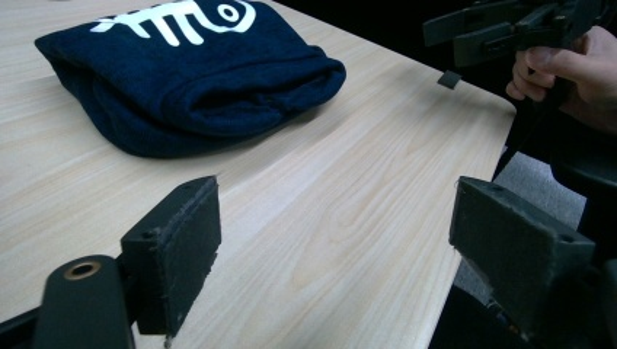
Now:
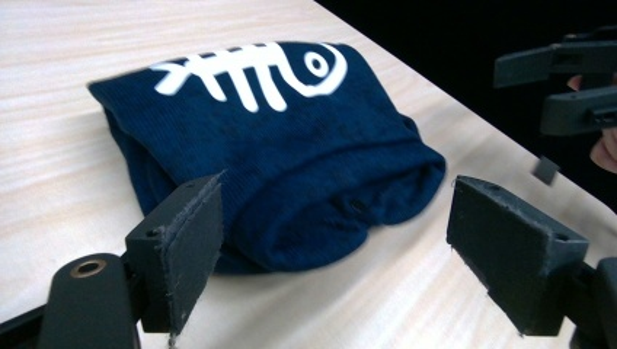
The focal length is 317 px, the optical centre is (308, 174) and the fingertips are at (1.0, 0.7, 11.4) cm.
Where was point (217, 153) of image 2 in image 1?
[145, 66]
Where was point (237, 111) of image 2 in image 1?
[162, 46]
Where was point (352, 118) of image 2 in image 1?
[260, 42]
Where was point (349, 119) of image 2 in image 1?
[257, 43]
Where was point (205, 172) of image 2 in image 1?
[135, 74]
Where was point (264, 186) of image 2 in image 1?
[185, 81]
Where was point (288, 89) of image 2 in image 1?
[204, 29]
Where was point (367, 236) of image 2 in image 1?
[284, 123]
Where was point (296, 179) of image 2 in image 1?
[211, 76]
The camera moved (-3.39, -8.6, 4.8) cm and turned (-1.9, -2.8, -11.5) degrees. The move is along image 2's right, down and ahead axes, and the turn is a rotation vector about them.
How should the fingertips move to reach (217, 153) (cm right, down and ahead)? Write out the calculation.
Same point in image 1: (145, 66)
Lens distortion: small
Corrected for the turn = (145, 66) rotated by (1.9, 2.8, 11.5) degrees = (187, 28)
Shift in y = 28 − 153 = -125 px
Pixels from centre = 28 − 174 = -146 px
Depth = (focal length × move down − pixels from centre × move ahead) ÷ shift = (317 × (-8.6) − (-146) × 4.8) ÷ (-125) = (-2726.2 − (-700.8)) ÷ (-125) = -2025.4 ÷ (-125) = 16.2 cm
Right of the camera = (x − centre x) × depth ÷ focal length = (217 − 308) × 16.2 ÷ 317 = -4.7 cm
Down from the camera = (y − centre y) × depth ÷ focal length = (153 − 174) × 16.2 ÷ 317 = -1.1 cm
From the fingertips = (right, down, depth) − fingertips = (-4.7, -1.1, 16.2) − (1.0, 0.7, 11.4) = (-5.7, -1.8, 4.8) cm
If I closed now, would that point be between the fingertips? no
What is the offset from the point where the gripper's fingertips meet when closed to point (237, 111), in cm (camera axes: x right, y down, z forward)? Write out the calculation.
Same point in image 1: (162, 46)
Lens distortion: small
Corrected for the turn = (162, 46) rotated by (1.9, 2.8, 11.5) degrees = (207, 11)
Shift in y = 11 − 111 = -100 px
Pixels from centre = 11 − 174 = -163 px
Depth = (focal length × move down − pixels from centre × move ahead) ÷ shift = (317 × (-8.6) − (-163) × 4.8) ÷ (-100) = (-2726.2 − (-782.4)) ÷ (-100) = -1943.8 ÷ (-100) = 19.4 cm
Right of the camera = (x − centre x) × depth ÷ focal length = (237 − 308) × 19.4 ÷ 317 = -4.3 cm
Down from the camera = (y − centre y) × depth ÷ focal length = (111 − 174) × 19.4 ÷ 317 = -3.9 cm
From the fingertips = (right, down, depth) − fingertips = (-4.3, -3.9, 19.4) − (1.0, 0.7, 11.4) = (-5.3, -4.6, 8.0) cm
If I closed now, would that point be between the fingertips? no
